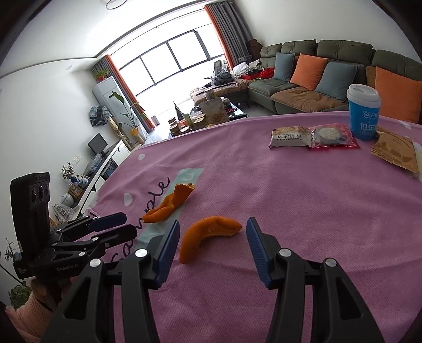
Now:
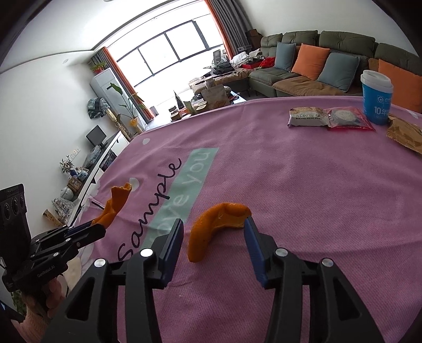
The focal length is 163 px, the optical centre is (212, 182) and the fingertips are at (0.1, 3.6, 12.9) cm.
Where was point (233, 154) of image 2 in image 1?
[214, 175]
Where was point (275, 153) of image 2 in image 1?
[252, 176]
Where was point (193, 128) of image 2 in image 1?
[183, 147]
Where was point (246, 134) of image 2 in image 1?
[229, 155]
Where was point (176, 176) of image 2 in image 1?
[164, 195]
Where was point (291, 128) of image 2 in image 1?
[272, 149]
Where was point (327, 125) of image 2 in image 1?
[308, 146]
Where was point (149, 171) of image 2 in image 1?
[141, 188]
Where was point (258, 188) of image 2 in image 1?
[232, 210]
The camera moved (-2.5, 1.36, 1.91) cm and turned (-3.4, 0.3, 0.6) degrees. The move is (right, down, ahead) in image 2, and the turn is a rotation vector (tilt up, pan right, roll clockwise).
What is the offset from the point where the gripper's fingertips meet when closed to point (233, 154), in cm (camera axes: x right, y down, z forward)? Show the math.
Same point in image 1: (214, 175)
Lens distortion: small
Without the rotation = (214, 175) rotated by (3.4, -0.3, -0.6) degrees = (213, 165)
Shift in x = 213 - 233 = -20 px
Pixels from centre = 213 - 212 = 1 px
Depth = (focal length · move right - pixels from centre · move ahead) / shift = (163 · (-2.5) - 1 · 1.91) / (-20) = (-407.5 - 1.91) / (-20) = -409.41 / (-20) = 20.5 cm
Right of the camera ≈ 2.7 cm
Down from the camera ≈ -3.7 cm
From the fingertips = (right, down, depth) - fingertips = (2.7, -3.7, 20.5) - (0.1, 3.6, 12.9) = (2.6, -7.3, 7.6) cm
If I closed now, would that point be between the fingertips? no
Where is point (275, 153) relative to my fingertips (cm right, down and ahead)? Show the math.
Same point in image 1: (252, 176)
Lens distortion: too large to triangulate
Estimated depth ≈ 17.6 cm
Right of the camera ≈ 7.2 cm
Down from the camera ≈ -3.4 cm
From the fingertips = (right, down, depth) - fingertips = (7.2, -3.4, 17.6) - (0.1, 3.6, 12.9) = (7.1, -7.0, 4.7) cm
If I closed now, would that point be between the fingertips? no
